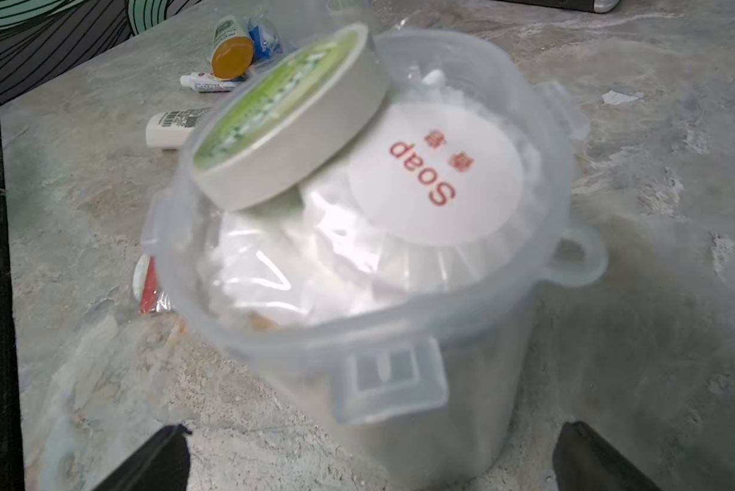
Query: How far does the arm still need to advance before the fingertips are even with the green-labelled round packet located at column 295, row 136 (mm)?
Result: about 14 mm
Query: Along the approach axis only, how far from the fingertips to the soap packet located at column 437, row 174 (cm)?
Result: about 1.2 cm
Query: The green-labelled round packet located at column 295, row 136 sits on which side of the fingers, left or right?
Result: left
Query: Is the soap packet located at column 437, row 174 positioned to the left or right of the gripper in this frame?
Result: right
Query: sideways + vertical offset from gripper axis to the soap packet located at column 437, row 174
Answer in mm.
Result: right 14 mm, up 59 mm
